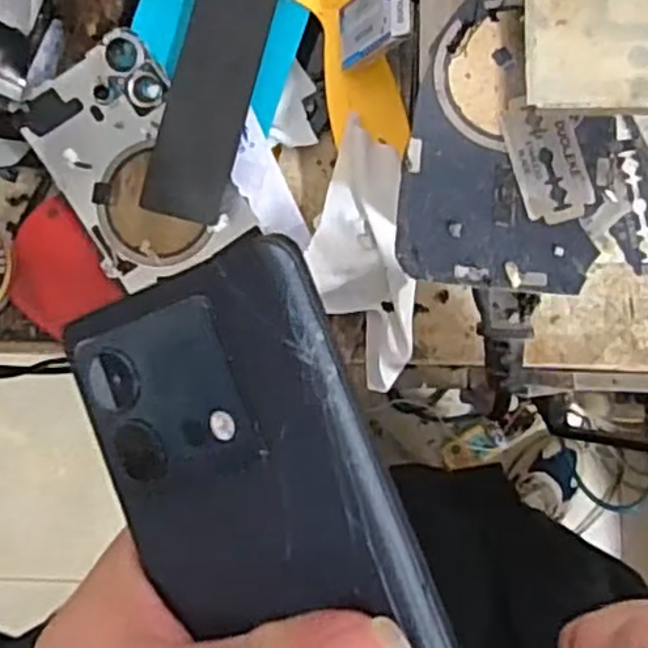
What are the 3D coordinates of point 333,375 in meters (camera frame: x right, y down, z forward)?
(0.003, 0.009, 0.170)

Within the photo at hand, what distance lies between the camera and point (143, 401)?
195mm

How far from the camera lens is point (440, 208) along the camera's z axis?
0.241 meters

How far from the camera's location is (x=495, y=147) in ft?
0.780

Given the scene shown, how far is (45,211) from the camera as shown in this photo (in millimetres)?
339

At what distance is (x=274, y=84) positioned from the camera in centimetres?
31.1

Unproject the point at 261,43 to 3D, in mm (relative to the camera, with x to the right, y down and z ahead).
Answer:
(-26, -118, 306)

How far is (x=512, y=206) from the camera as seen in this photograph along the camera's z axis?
23.8cm

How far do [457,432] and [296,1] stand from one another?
1100 mm

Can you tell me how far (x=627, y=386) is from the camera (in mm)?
364

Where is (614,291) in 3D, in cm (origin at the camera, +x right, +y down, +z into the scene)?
(12.1, -1.5, 31.0)

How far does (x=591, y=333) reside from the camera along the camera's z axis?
12.28 inches

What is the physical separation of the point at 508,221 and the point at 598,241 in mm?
29

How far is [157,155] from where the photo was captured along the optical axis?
314 mm
